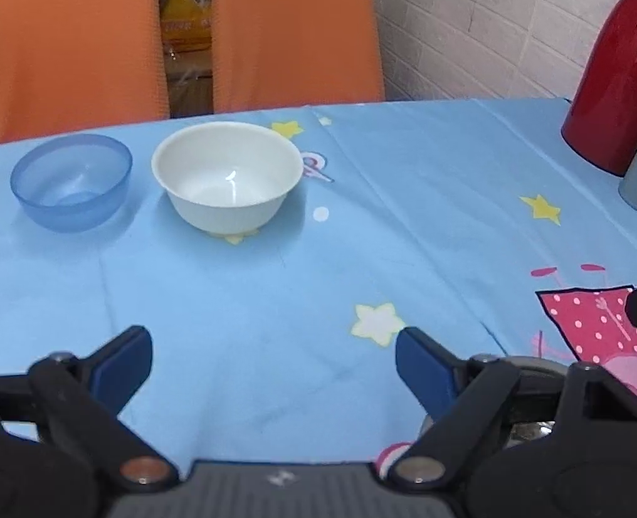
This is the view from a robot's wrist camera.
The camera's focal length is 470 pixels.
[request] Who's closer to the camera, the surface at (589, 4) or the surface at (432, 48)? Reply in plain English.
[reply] The closer one is the surface at (589, 4).
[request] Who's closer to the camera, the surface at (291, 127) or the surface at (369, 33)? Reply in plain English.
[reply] The closer one is the surface at (291, 127).
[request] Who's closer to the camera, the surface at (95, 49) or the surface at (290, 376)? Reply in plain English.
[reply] The closer one is the surface at (290, 376).
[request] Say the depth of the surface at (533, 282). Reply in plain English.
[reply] About 358 mm from the camera.
